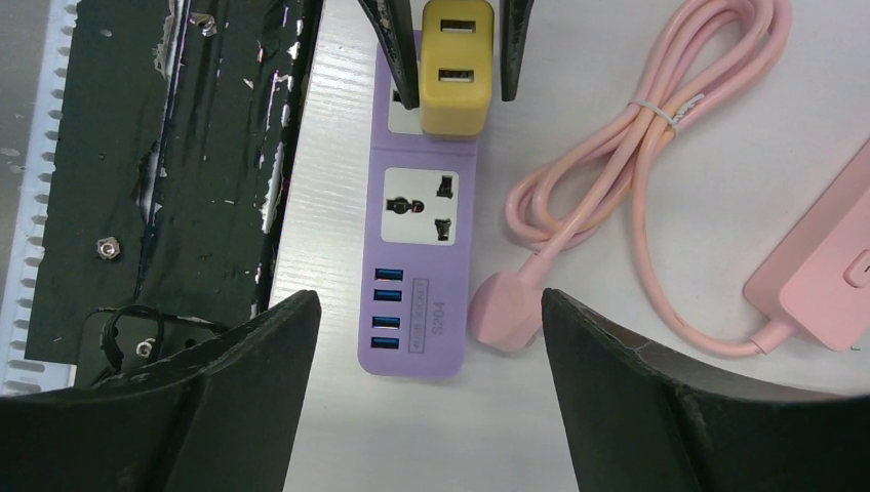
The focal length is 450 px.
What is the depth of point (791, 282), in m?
0.207
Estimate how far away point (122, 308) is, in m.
0.224
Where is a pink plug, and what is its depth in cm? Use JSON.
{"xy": [506, 323], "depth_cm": 20.3}
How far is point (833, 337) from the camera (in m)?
0.207
